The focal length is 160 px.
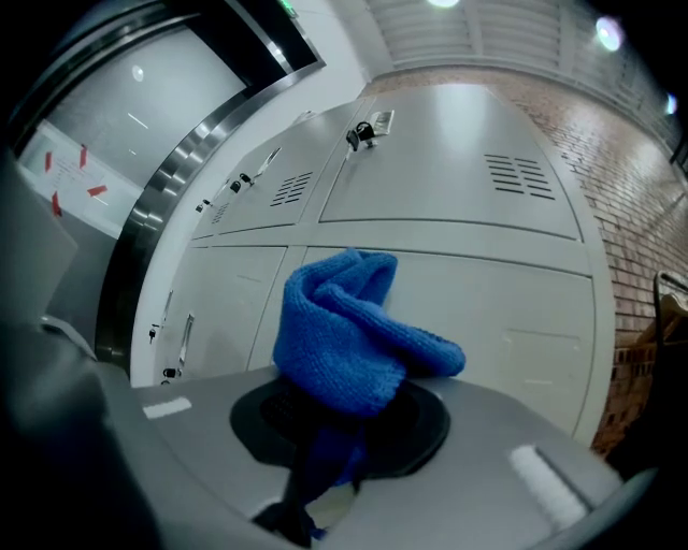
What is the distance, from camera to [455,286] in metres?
0.10

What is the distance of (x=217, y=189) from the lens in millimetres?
533

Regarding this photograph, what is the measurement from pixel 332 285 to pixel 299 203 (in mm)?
170

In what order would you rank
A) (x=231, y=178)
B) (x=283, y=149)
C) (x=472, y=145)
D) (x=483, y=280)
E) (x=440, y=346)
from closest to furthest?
(x=440, y=346)
(x=483, y=280)
(x=472, y=145)
(x=283, y=149)
(x=231, y=178)

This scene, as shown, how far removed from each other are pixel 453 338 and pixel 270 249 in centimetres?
20.7

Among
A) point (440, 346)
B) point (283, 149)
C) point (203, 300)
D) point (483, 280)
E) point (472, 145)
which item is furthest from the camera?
point (283, 149)

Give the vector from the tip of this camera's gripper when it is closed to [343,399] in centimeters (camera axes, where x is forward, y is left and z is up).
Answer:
(-5.0, -0.6, 0.3)

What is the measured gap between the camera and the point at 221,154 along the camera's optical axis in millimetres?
517

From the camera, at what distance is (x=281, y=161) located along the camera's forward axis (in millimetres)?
306

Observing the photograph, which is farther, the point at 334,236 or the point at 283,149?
the point at 283,149

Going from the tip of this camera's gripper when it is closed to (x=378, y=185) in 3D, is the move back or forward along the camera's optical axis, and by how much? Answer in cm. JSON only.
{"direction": "forward", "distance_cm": 5.2}

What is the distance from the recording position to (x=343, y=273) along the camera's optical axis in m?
0.09

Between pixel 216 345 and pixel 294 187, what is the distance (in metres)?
0.26

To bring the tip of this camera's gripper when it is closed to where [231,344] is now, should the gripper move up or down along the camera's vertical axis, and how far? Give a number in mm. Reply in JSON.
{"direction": "down", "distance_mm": 33}

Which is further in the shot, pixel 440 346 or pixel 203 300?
pixel 203 300

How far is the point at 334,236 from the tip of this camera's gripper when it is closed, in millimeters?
102

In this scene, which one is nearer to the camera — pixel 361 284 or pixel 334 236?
pixel 361 284

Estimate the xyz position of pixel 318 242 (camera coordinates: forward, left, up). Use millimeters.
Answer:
(162, 27, 33)

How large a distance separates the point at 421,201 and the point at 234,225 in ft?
1.07

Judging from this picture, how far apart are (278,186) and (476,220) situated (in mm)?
291

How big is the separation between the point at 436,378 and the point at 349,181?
0.667 ft

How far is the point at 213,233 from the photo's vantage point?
0.33 metres

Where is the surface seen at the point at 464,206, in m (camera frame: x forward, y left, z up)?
(0.112, -0.100, 0.056)

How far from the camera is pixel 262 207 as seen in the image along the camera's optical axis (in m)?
0.25

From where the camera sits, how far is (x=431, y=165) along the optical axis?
141 millimetres

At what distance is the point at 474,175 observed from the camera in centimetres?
11.7

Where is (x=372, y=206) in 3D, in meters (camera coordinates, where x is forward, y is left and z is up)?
(0.151, -0.026, 0.066)
